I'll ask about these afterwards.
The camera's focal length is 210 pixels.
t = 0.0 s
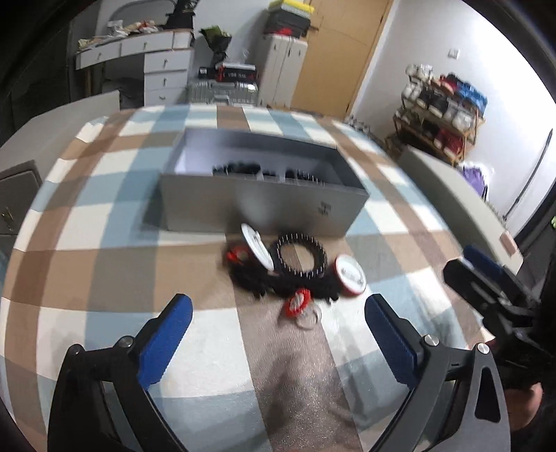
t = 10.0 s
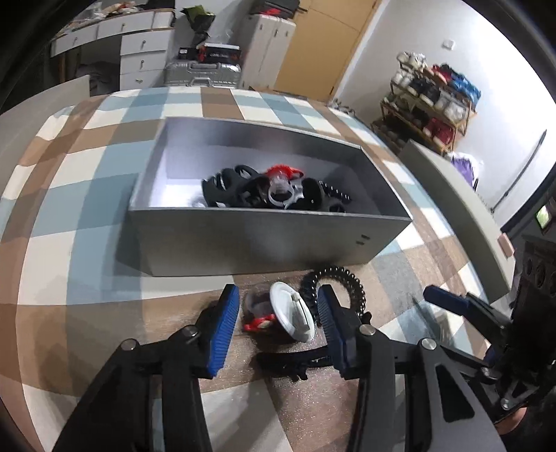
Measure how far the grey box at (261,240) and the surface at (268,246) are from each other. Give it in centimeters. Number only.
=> 0.9
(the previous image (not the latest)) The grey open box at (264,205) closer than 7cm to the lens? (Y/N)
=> N
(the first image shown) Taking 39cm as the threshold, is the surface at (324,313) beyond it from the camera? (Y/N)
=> N
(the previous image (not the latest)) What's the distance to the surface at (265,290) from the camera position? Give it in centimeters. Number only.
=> 15.9
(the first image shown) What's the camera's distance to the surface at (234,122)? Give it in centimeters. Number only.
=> 37.9
